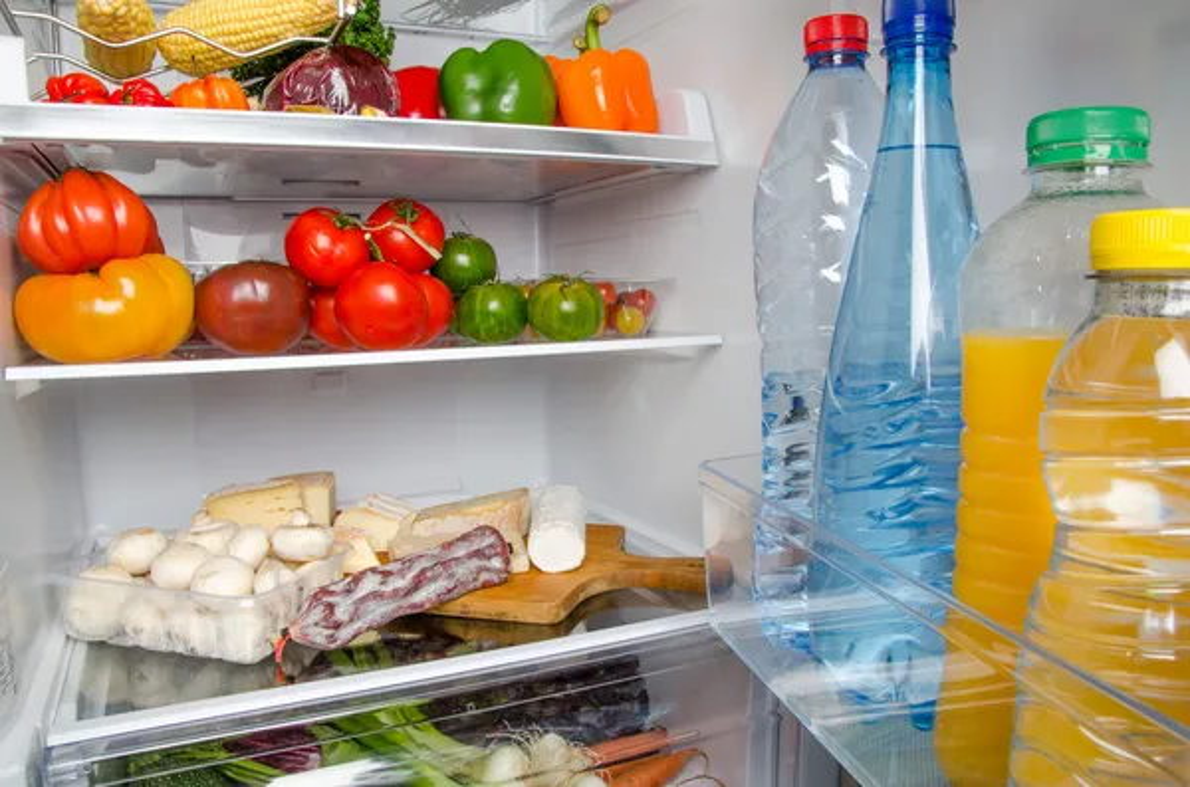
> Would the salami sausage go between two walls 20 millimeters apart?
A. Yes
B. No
B
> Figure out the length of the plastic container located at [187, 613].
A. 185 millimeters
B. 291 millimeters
A
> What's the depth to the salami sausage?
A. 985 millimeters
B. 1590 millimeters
A
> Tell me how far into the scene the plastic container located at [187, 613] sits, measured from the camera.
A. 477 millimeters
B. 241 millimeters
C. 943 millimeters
C
